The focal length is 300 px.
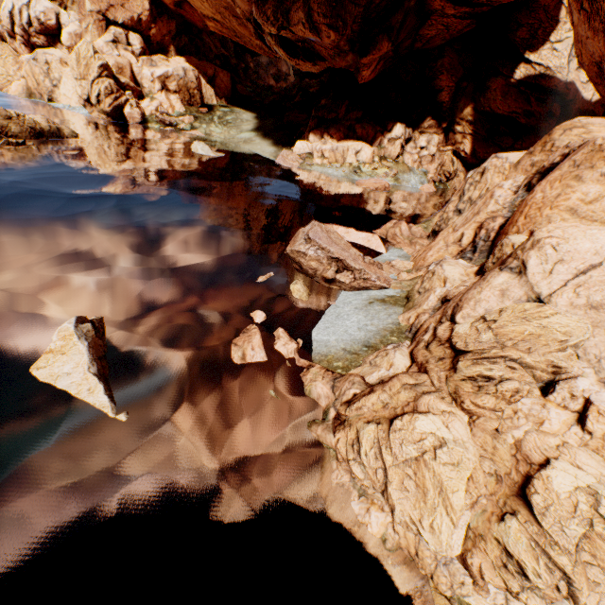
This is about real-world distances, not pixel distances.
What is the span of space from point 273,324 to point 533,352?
7891mm

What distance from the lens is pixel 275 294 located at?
13312 millimetres

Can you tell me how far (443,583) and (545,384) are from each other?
4565mm

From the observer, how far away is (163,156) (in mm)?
30578

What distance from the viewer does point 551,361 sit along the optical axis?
6316 millimetres

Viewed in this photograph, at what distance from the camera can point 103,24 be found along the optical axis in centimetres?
4422

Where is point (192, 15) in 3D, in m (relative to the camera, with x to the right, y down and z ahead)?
(-17.99, -46.86, 49.41)

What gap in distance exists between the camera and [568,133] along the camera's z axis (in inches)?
523

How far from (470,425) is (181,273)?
12.0 metres

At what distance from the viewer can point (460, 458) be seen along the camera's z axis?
5.93 metres

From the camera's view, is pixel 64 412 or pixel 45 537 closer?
pixel 45 537

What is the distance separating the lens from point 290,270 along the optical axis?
15336 millimetres

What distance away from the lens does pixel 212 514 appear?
6.13 metres

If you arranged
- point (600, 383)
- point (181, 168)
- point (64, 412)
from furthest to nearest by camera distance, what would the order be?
point (181, 168), point (64, 412), point (600, 383)

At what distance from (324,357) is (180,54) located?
2677 inches

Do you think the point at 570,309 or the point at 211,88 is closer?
the point at 570,309

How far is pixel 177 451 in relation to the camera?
23.2 feet

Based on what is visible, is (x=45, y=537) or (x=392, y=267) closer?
(x=45, y=537)

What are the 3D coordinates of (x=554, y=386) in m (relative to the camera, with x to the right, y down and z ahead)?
(5.36, 1.78, 6.44)

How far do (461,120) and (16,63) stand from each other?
230ft

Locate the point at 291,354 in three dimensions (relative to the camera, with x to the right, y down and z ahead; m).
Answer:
(-0.37, 1.79, 10.30)

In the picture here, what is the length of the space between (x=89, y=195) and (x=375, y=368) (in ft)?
66.6

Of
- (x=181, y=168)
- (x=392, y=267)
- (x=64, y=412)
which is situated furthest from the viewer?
(x=181, y=168)
